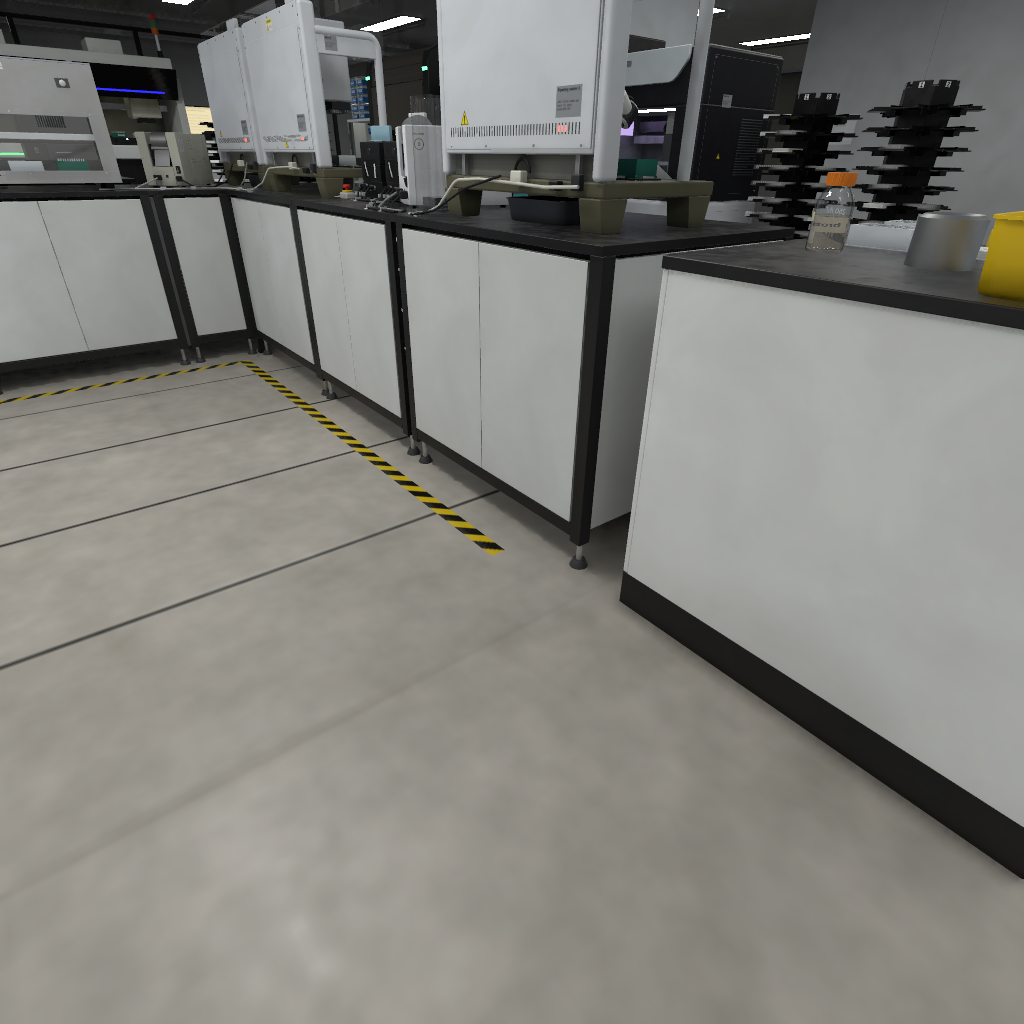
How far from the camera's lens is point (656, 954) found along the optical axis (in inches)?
34.67

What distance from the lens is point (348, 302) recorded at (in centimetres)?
232.7

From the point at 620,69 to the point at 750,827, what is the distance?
4.992 feet

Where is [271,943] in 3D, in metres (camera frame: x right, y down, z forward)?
(-0.356, 0.639, 0.886)

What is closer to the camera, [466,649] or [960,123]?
[466,649]

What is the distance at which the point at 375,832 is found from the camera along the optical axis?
40.71 inches

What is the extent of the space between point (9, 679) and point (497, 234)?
1.53 metres

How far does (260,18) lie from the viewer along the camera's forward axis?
2.45 metres

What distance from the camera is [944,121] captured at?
8.252 feet

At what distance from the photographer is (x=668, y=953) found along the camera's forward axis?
34.72 inches

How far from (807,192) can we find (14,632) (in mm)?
3595

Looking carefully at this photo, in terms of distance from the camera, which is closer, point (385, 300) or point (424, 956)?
point (424, 956)

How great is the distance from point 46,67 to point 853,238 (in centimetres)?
328.4

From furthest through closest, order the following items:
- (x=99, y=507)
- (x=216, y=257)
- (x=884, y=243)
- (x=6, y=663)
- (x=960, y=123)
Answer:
(x=960, y=123), (x=216, y=257), (x=99, y=507), (x=6, y=663), (x=884, y=243)

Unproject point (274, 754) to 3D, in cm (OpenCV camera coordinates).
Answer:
(-46.3, 47.2, 116.6)

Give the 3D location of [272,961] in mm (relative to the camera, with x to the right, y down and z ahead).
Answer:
(-347, 651, 867)

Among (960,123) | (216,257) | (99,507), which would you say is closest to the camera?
(99,507)

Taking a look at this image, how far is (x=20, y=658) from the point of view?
1.38m

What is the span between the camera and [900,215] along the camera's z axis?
8.816 ft

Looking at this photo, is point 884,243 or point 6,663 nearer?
point 884,243

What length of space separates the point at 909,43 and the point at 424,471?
20.121 feet

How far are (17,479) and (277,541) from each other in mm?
1116

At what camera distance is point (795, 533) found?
3.648 ft
